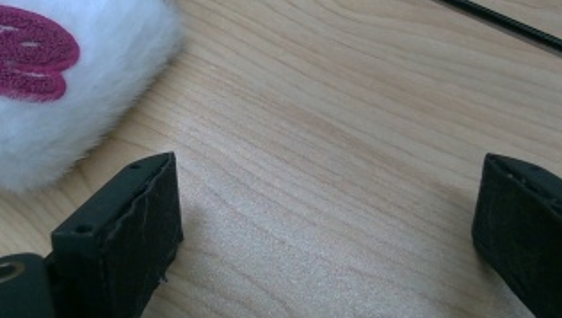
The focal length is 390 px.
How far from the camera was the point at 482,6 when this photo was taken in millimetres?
140

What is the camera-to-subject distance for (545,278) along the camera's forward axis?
0.219 feet

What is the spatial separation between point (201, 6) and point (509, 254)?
0.13 metres

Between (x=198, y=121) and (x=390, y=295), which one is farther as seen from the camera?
(x=198, y=121)

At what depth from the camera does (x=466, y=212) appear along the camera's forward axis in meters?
0.10

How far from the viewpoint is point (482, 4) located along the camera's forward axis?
140 mm

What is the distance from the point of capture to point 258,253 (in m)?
0.10

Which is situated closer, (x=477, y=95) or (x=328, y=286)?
(x=328, y=286)

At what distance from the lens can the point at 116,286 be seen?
0.06 metres

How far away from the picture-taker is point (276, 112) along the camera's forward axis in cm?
12.1

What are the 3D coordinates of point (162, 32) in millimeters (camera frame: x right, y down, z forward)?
(-39, -42, 127)

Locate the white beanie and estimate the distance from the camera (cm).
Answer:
(24, 71), 9.8 cm

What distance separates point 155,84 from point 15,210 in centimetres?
5.4

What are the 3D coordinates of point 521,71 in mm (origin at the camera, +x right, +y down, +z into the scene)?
(81, -29, 125)

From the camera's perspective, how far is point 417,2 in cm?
14.2

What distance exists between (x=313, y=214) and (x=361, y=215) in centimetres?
1.3

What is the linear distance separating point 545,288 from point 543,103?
0.08 m

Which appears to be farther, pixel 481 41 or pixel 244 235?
pixel 481 41
